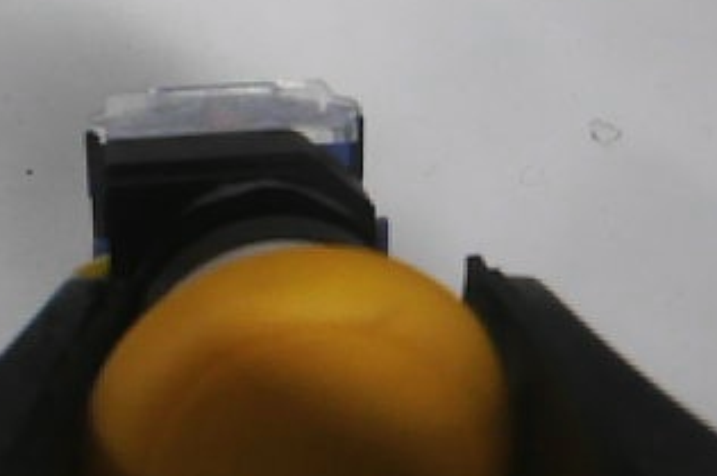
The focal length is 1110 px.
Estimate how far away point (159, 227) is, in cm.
14.2
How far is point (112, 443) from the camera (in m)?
0.095
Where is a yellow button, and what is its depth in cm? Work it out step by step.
Position in the image: (298, 418)
Endpoints: (89, 448), (507, 448)
Size in the image = 507 - 89 = 418 px
Real size ~ 3.7 cm
Distance = focal length * real size / size in the image = 1110 * 3.7 / 418 = 9.8 cm
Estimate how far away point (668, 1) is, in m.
0.298
